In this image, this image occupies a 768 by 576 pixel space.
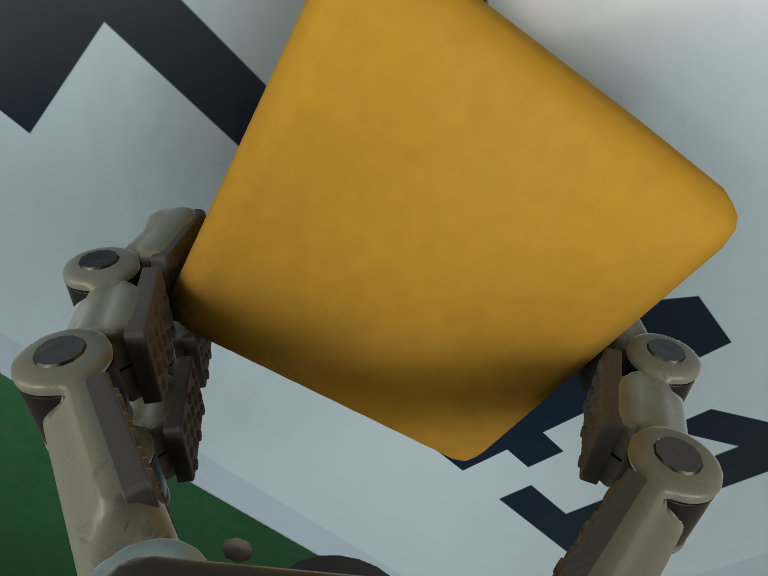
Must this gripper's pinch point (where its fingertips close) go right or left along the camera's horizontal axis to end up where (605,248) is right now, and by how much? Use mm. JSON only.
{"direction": "right", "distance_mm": 39}

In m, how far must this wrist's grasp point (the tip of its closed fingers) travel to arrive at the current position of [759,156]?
0.114

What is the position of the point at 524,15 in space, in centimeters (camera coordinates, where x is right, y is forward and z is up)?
(3.6, 13.2, 7.0)

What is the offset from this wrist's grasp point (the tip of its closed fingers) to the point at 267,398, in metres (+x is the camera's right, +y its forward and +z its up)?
(-0.052, 0.075, -0.047)

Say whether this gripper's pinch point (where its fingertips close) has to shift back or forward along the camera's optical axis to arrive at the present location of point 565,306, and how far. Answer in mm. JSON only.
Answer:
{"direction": "back", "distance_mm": 42}

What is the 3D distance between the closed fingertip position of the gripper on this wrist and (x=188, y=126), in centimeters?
7.9

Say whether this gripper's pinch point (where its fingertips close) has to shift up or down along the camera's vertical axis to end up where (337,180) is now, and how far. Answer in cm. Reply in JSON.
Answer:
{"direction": "up", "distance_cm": 2.0}

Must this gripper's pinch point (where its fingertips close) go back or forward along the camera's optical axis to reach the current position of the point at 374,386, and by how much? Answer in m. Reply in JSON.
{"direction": "back", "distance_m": 0.026}

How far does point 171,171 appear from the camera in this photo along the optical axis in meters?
0.163

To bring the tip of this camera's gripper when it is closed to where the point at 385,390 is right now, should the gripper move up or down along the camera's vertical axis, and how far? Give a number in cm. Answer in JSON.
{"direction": "down", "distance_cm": 2.3}

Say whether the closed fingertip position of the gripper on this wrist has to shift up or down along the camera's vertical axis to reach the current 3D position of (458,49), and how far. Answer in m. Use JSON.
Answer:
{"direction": "up", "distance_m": 0.037}

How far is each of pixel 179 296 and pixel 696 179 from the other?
104 millimetres

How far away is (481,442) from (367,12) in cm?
9.8

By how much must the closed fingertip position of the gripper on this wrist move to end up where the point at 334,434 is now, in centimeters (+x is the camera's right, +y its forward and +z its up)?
(-2.5, 8.7, -6.6)

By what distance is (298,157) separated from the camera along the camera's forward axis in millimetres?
90

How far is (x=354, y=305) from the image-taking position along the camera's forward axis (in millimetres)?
107

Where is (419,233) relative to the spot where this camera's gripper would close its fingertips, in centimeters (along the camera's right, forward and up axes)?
(0.5, -4.9, 1.1)

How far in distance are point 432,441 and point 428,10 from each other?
3.76 inches

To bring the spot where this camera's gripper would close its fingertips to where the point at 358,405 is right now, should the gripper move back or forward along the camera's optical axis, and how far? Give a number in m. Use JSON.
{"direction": "back", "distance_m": 0.022}

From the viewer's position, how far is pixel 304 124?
0.285 ft
